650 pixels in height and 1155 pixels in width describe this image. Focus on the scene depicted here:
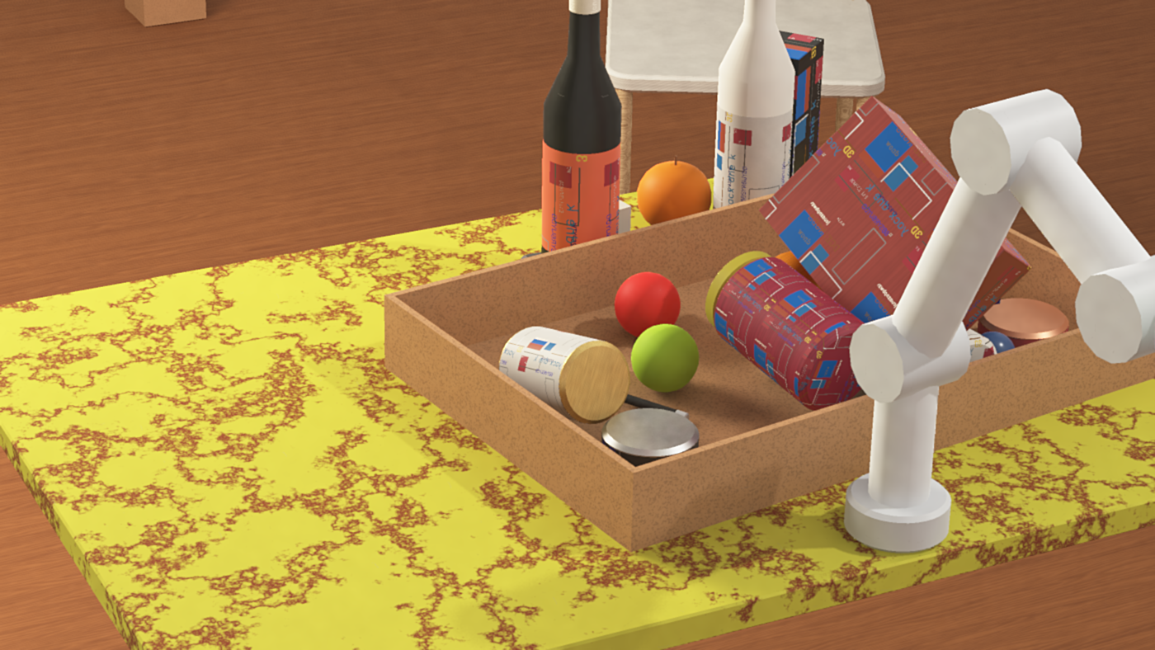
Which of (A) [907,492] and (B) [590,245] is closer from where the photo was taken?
(A) [907,492]

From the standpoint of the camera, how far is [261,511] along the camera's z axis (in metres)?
2.353

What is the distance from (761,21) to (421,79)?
9.480ft

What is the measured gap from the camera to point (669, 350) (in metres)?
2.523

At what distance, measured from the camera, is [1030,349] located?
2.495 meters

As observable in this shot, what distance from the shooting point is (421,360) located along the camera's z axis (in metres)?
2.537

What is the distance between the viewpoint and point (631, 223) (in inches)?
114.68

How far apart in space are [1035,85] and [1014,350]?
3230 millimetres

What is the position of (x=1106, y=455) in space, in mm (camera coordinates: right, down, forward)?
(470, 116, 2472)

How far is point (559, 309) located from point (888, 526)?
50.9 cm

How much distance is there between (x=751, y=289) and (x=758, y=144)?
0.362 m

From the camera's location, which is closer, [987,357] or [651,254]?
[987,357]

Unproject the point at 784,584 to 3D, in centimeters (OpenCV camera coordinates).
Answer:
(16.8, 21.1, 226.3)

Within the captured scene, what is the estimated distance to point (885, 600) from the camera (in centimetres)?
383.1

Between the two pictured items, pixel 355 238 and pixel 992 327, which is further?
pixel 355 238

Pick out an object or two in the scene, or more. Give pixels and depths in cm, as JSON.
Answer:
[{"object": "can", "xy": [568, 372], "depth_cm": 241.6}, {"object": "jar", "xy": [785, 328], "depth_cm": 242.0}]

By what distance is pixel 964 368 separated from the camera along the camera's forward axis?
2.273 meters

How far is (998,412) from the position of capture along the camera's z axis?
2503 mm
